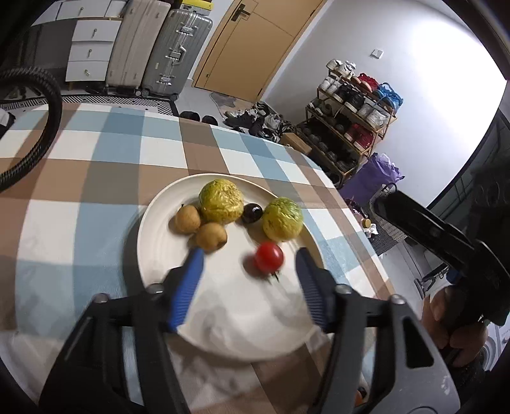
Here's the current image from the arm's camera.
Query: Find the depth of the brown fruit at [211, 236]. In millimetres, please.
Result: 181 mm
Query: teleop here, will the red tomato at [270, 255] fit between the pads at 20 mm open?
Result: no
Query: Which has more distance from the camera: the plate at [243, 317] or the shoe rack at [378, 134]?
Result: the shoe rack
